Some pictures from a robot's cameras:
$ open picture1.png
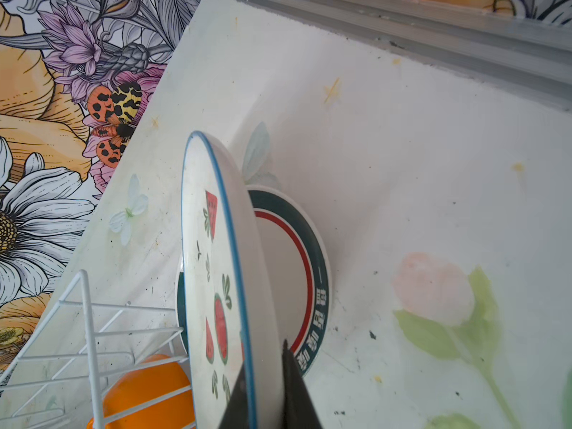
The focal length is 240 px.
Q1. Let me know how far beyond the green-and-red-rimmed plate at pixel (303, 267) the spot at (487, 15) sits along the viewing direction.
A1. ~61 mm

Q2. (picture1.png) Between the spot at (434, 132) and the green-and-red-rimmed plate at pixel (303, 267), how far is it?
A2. ~130 mm

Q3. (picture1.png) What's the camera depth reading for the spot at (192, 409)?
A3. ~199 mm

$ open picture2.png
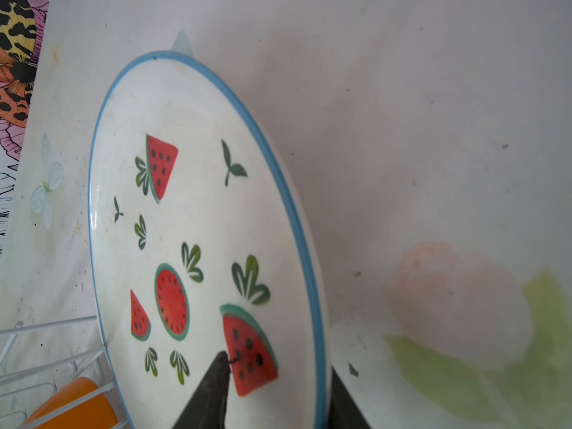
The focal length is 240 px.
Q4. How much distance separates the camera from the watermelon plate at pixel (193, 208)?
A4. ~130 mm

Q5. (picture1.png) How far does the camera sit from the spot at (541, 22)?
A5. ~204 mm

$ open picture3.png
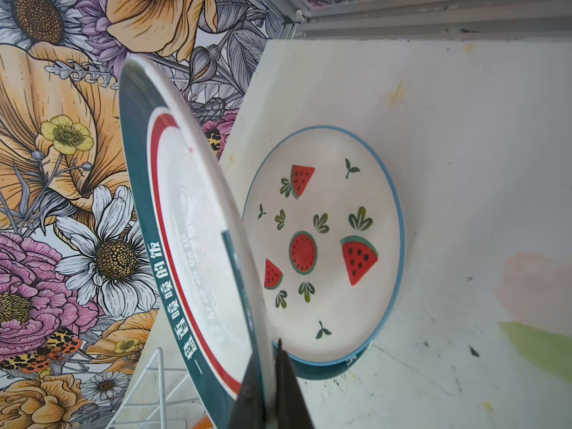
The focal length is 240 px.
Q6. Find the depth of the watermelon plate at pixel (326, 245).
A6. ~223 mm

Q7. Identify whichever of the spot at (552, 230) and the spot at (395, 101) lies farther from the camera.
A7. the spot at (395, 101)

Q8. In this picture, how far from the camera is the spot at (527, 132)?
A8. ~162 mm

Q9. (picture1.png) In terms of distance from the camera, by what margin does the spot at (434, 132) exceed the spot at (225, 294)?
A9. ~42 mm

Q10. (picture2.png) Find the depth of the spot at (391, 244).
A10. ~103 mm

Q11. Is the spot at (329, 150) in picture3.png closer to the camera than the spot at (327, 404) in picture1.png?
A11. nope

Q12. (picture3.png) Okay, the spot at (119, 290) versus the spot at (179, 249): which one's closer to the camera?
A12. the spot at (179, 249)

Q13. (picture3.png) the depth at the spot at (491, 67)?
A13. ~184 mm

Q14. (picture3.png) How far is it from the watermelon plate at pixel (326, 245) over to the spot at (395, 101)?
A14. ~138 mm

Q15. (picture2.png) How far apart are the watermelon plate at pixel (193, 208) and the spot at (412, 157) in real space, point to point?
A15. ~108 mm

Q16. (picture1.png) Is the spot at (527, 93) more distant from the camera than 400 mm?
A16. nope

